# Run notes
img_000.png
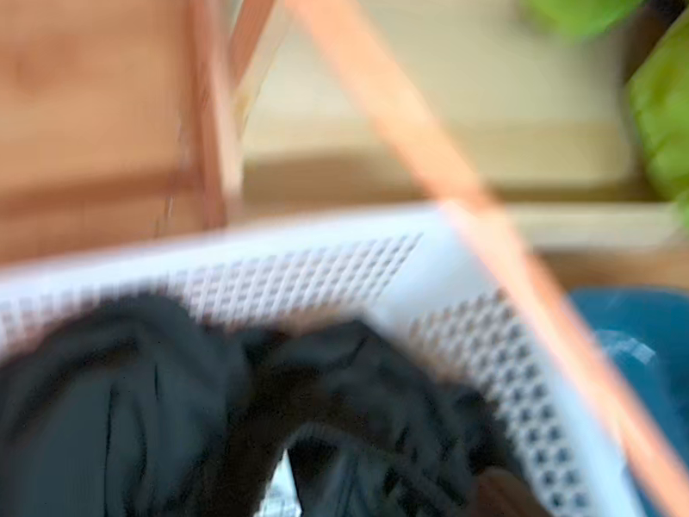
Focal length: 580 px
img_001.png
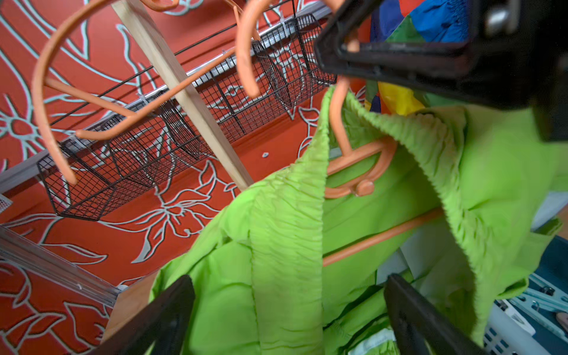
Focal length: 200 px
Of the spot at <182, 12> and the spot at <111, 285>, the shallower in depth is the spot at <182, 12>.
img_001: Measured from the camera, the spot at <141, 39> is 23.8 centimeters away.
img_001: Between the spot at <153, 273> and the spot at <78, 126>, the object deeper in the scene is the spot at <153, 273>.
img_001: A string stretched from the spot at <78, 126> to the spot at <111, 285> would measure 46.4 centimeters.
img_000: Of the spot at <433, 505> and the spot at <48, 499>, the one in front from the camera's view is the spot at <48, 499>.
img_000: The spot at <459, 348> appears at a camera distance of 42.3 centimeters.
